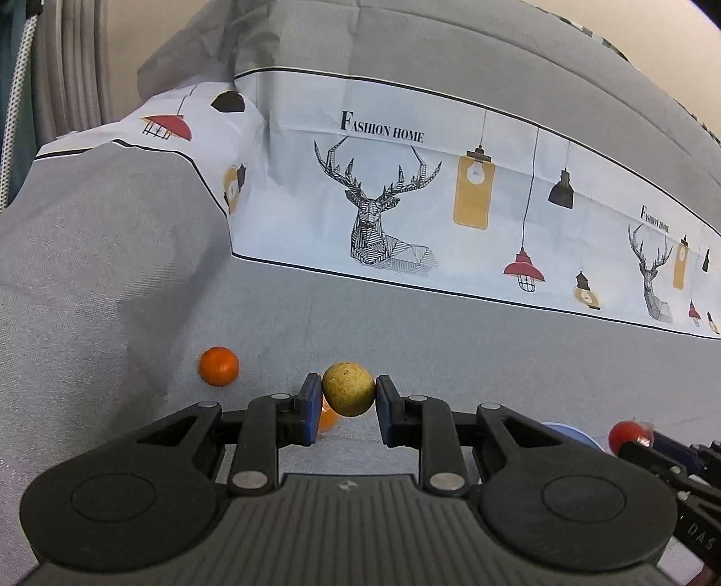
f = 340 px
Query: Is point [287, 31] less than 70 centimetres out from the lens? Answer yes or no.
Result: yes
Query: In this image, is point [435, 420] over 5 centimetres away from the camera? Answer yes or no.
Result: yes
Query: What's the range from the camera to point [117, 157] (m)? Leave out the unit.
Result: 0.243
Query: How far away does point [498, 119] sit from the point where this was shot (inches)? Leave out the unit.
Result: 17.3
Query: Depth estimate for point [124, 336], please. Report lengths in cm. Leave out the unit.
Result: 18.8
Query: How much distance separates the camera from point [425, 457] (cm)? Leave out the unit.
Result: 7.0
